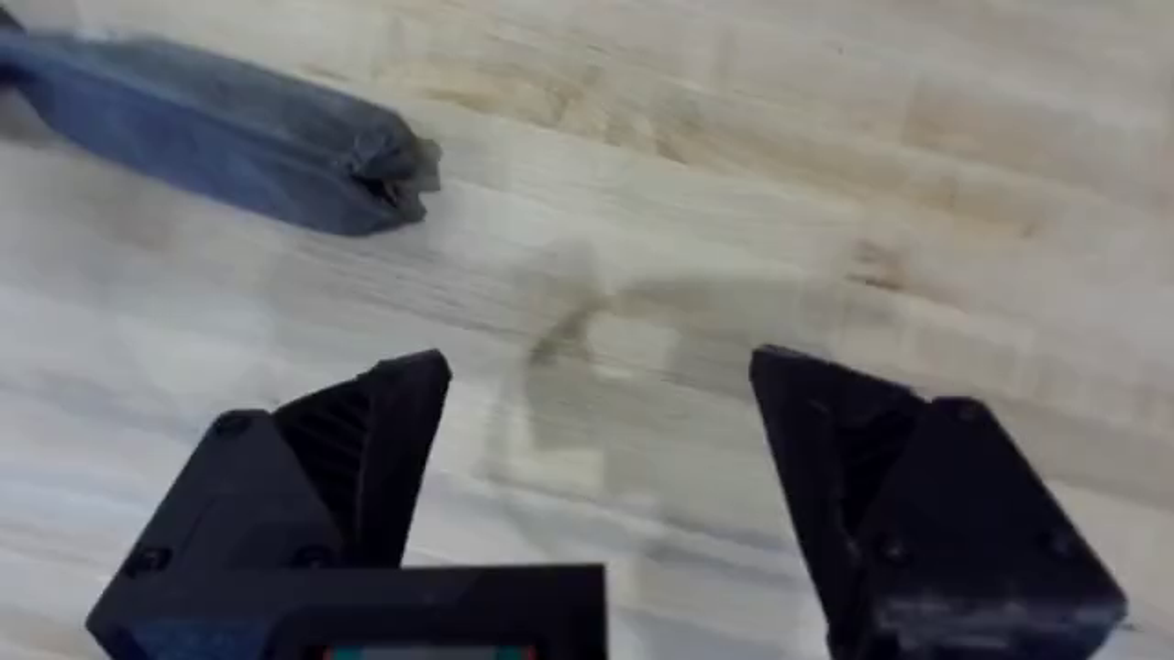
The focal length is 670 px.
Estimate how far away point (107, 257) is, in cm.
42.4
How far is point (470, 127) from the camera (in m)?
0.425
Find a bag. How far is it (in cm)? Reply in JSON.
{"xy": [222, 127], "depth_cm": 33.7}
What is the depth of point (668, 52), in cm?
42.5
